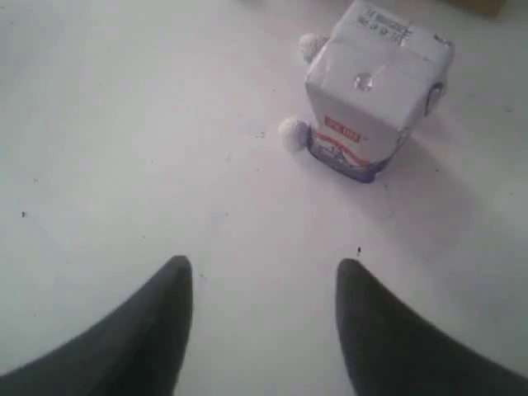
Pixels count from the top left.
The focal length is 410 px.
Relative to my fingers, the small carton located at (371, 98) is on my right.
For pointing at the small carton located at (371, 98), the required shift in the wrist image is up.
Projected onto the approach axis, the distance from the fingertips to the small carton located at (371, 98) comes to 2 in.
